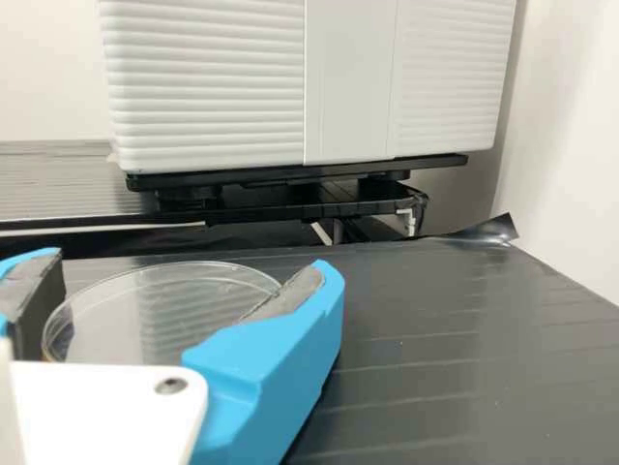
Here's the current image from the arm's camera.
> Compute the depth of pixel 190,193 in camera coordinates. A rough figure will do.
39 cm
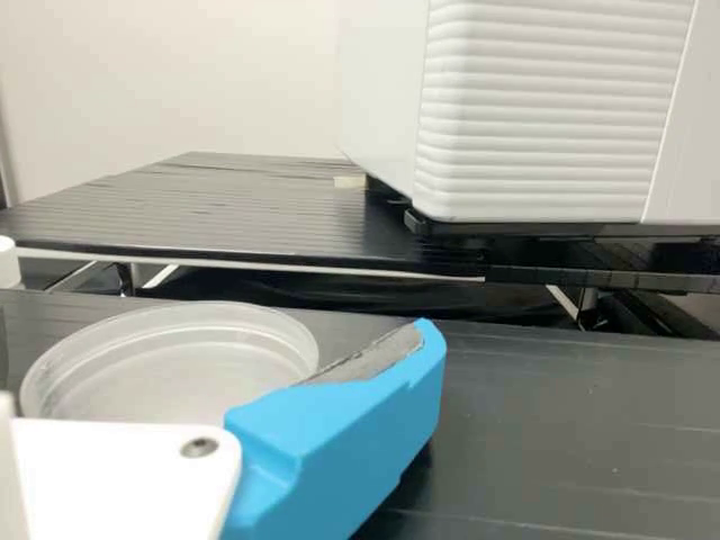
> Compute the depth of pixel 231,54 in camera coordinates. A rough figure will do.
89 cm
